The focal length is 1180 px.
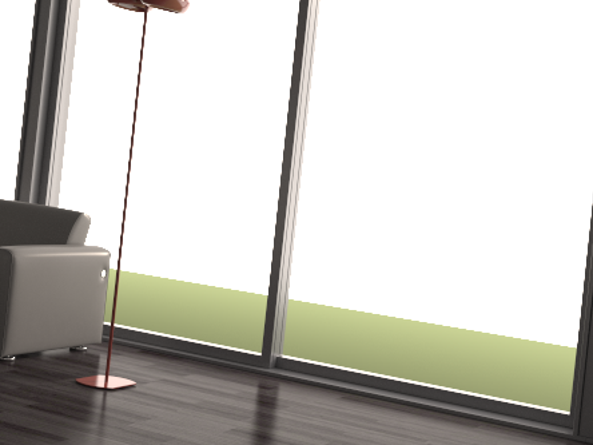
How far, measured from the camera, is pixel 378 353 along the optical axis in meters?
7.32

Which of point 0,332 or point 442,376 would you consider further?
point 442,376

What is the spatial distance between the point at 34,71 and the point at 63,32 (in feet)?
0.93

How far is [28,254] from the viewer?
218 inches

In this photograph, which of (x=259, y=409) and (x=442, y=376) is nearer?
(x=259, y=409)

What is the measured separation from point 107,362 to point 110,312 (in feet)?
7.90

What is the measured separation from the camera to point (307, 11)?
608cm

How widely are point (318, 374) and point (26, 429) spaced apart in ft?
6.98

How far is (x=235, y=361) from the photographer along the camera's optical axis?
6235 millimetres

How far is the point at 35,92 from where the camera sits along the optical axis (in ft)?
22.1

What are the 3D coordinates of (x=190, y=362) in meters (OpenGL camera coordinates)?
(-0.55, -0.72, -6.15)

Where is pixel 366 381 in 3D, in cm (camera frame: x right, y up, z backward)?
(34, -79, -601)

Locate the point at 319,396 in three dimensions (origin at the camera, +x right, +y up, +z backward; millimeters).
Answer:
(104, -817, -5683)

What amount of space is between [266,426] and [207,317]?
10.5ft

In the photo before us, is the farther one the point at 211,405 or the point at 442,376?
the point at 442,376

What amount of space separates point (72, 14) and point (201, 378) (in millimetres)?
2389

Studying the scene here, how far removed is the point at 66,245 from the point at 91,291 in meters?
0.29

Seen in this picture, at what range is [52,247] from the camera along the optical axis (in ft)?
18.9

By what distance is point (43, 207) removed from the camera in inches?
246

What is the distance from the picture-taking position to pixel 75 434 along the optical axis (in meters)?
4.31

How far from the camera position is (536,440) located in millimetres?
5302
